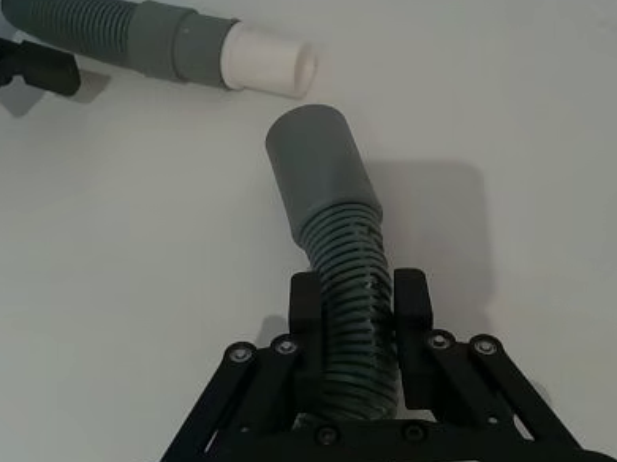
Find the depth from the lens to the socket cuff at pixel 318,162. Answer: Looks like 179mm.
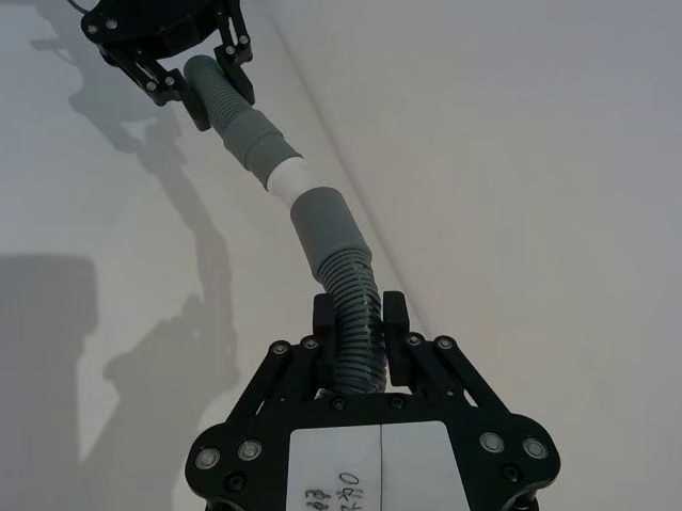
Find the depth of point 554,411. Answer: Looks like 493mm.
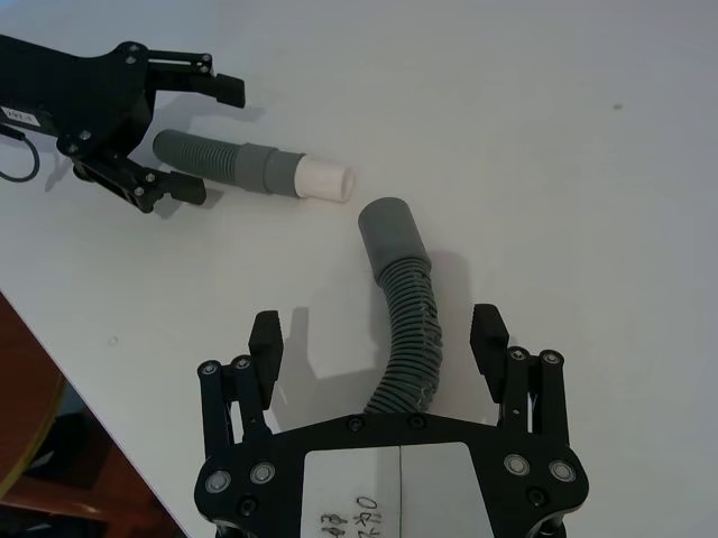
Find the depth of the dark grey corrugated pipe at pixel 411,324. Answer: Looks like 171mm.
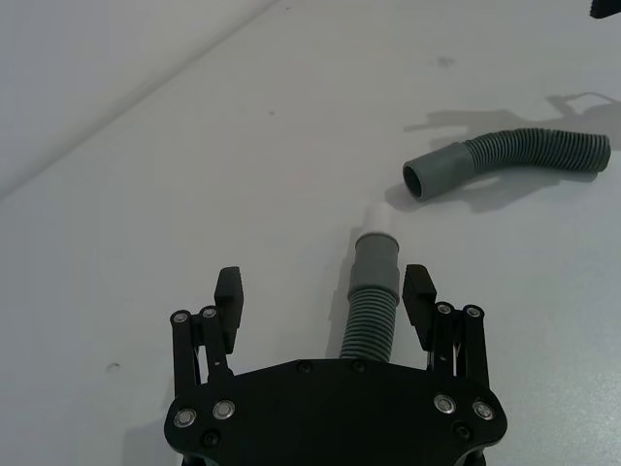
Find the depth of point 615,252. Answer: Looks like 215mm.
